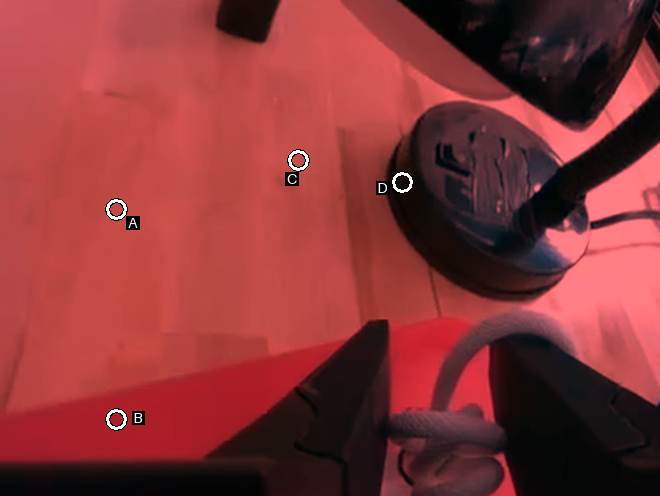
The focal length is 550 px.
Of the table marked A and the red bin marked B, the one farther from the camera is the table.
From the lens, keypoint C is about 30.2 centimetres away.
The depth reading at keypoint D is 29.9 centimetres.
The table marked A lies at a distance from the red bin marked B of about 10.2 centimetres.
